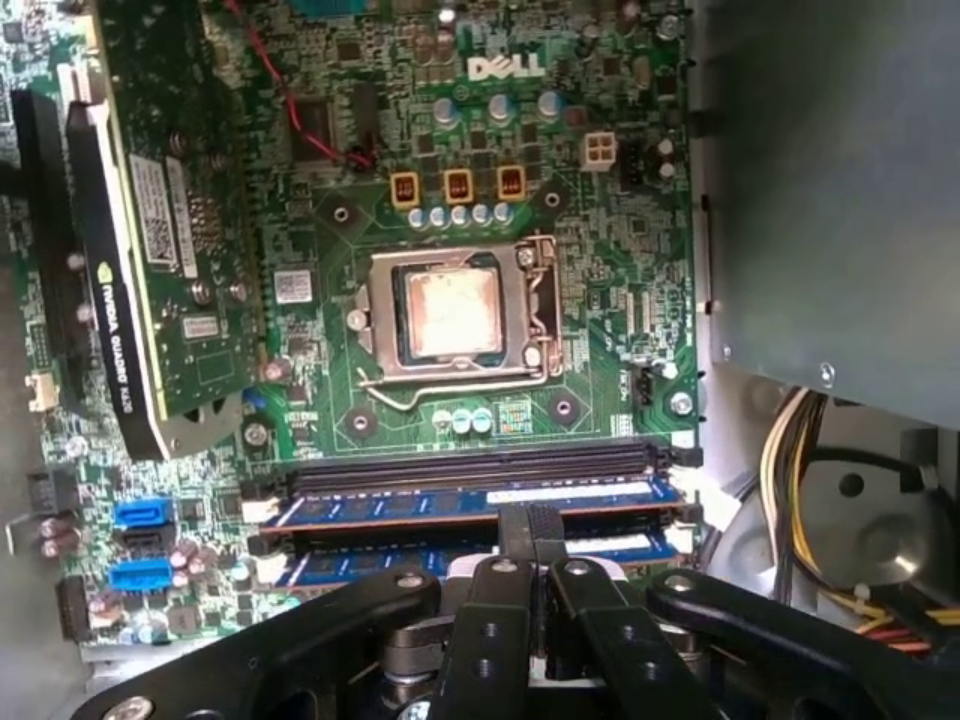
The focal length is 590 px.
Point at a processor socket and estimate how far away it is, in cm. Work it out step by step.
Pixel: (452, 315)
Endpoints: (357, 335), (558, 312)
Span in pixels = √((558 − 357)² + (335 − 312)²) = 202 px
True span ≈ 7.3 cm
Distance from the camera = focal length × true span / span in pixels = 590 × 7.3 / 202 = 21.3 cm
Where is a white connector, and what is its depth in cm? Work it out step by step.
Pixel: (597, 149)
Endpoints: (598, 132), (598, 171)
Span in pixels = 171 − 132 = 39 px
True span ≈ 1.2 cm
Distance from the camera = focal length × true span / span in pixels = 590 × 1.2 / 39 = 18.2 cm
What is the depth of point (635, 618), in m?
0.095
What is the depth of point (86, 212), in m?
0.141
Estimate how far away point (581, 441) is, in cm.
21.9
